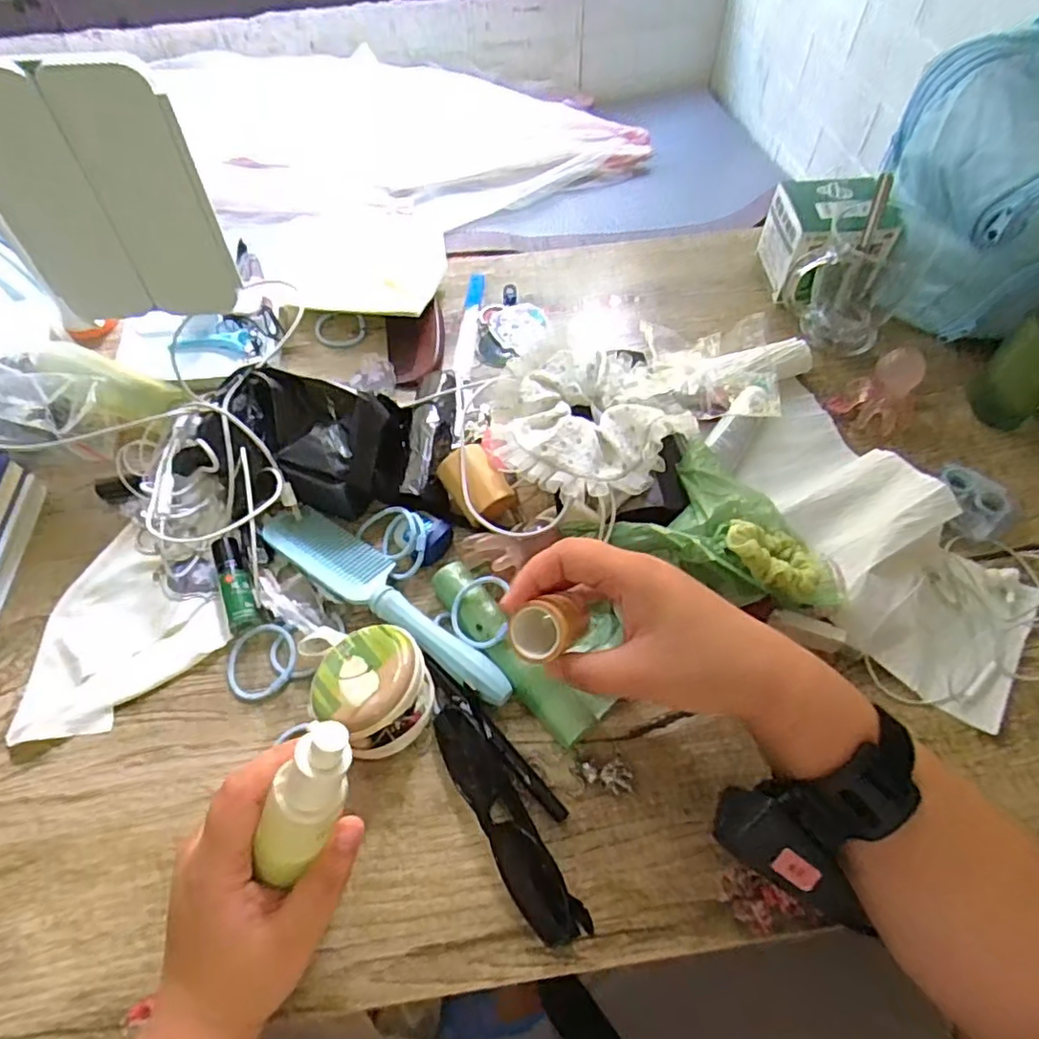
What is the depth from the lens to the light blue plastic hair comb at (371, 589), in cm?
43.2
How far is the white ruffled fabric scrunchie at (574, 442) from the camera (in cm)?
48.0
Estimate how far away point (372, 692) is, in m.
0.372
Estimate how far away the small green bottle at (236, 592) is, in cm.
45.0
